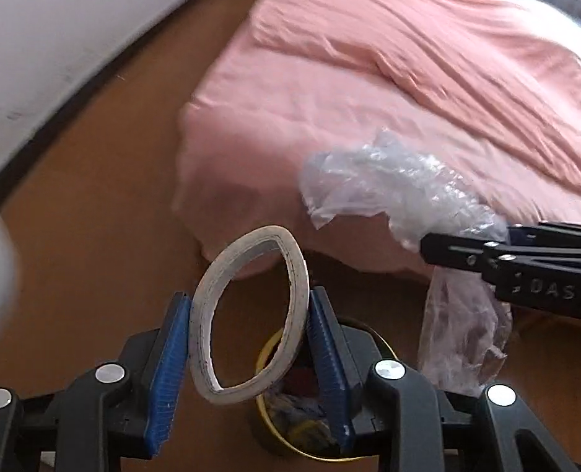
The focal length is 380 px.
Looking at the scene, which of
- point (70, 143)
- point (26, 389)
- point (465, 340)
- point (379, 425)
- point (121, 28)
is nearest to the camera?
point (379, 425)

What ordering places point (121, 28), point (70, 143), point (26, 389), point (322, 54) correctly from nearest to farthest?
point (26, 389)
point (322, 54)
point (70, 143)
point (121, 28)

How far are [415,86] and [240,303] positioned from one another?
0.65 metres

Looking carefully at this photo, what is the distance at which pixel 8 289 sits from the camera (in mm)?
122

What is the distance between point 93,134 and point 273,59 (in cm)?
67.9

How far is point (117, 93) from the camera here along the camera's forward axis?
1.21 m

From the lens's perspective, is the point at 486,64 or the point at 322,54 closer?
the point at 322,54

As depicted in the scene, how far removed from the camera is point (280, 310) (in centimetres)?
88.3

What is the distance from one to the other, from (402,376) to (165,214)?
952mm

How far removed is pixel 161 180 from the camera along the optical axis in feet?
3.35

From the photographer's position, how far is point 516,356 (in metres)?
0.91

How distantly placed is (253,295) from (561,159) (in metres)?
0.93

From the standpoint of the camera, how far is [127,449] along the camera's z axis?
0.203 ft

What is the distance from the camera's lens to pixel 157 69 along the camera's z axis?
135.5cm

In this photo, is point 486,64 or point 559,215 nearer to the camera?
point 559,215

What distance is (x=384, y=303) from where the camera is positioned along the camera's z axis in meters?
0.96

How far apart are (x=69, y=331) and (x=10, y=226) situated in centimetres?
35.4

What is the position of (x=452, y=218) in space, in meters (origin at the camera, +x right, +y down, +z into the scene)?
(0.090, -0.008, 0.198)

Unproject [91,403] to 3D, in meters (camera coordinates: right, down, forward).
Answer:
(-0.038, 0.034, 0.063)

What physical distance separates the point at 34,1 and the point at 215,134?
0.67 m

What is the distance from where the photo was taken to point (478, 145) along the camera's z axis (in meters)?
0.76

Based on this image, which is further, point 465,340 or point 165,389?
point 465,340

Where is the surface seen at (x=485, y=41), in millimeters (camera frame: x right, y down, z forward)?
(926, -860, 1418)
